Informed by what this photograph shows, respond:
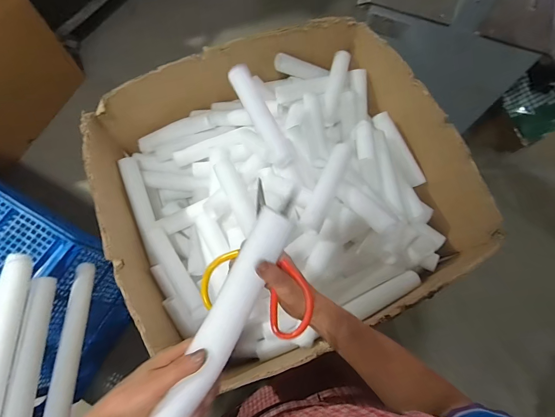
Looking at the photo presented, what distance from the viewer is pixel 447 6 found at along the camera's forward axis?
106.6 cm

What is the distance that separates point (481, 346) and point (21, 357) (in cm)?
169.9

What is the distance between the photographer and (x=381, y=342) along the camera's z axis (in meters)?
0.419

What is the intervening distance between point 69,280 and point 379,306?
81.7 centimetres

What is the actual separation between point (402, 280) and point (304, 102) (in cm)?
51.1

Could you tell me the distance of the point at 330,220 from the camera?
0.679 m

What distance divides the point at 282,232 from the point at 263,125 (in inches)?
13.64

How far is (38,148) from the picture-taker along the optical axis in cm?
166.1

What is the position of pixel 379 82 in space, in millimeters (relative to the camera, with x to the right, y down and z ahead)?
(277, -341, 864)

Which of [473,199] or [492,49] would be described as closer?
[473,199]

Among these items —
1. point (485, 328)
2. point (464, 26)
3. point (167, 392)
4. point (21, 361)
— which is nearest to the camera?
point (167, 392)

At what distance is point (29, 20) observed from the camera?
1418 millimetres

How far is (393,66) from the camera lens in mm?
783

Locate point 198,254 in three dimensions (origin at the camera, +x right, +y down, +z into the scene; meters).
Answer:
(-0.192, 0.111, 0.769)

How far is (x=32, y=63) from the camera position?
151.1 cm

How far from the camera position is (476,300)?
5.213ft

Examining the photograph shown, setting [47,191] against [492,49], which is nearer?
[492,49]

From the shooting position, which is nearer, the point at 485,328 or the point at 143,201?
the point at 143,201

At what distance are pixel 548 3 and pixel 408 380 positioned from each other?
1.320 metres

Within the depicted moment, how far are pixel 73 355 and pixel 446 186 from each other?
954 millimetres

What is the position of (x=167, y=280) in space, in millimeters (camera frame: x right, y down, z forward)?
(-259, 170, 745)

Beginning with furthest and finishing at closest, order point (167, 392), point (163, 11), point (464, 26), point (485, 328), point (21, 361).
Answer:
point (163, 11) > point (485, 328) > point (464, 26) > point (21, 361) > point (167, 392)

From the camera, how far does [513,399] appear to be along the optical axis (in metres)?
1.407
